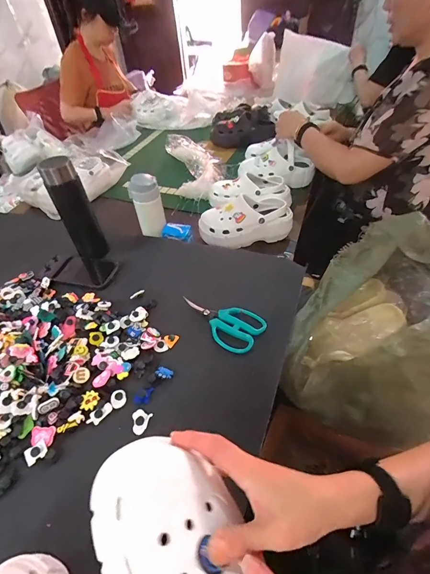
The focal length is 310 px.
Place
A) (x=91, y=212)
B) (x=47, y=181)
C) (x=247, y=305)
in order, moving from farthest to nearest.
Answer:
(x=247, y=305)
(x=91, y=212)
(x=47, y=181)

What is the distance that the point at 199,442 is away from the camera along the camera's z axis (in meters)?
0.287

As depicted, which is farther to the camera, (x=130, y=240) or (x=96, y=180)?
(x=96, y=180)

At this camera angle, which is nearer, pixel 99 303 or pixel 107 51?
pixel 99 303

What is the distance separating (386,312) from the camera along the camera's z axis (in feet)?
2.277

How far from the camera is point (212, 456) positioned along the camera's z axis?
277mm

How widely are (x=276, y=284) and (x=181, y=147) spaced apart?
894 millimetres

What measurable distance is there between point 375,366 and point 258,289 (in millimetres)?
275

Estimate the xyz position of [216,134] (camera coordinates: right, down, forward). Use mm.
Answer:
(5, -688, 1393)

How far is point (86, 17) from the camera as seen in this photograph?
4.850ft

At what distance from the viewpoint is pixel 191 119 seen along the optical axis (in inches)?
66.04

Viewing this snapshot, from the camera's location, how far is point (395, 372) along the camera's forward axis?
0.572m

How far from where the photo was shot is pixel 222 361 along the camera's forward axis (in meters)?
0.544

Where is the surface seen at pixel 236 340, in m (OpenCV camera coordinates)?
(0.035, 0.086, 0.494)

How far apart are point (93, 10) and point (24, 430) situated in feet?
6.060

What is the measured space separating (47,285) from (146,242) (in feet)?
0.767

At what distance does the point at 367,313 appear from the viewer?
0.693m

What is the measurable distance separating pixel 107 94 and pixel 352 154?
1.383 m

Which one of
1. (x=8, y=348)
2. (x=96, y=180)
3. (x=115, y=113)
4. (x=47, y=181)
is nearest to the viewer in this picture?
(x=8, y=348)

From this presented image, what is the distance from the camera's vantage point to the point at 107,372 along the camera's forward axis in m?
0.464

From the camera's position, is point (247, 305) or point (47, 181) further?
point (247, 305)

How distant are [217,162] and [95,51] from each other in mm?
1055

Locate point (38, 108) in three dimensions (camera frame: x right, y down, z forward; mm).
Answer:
(-1049, -1060, 1829)
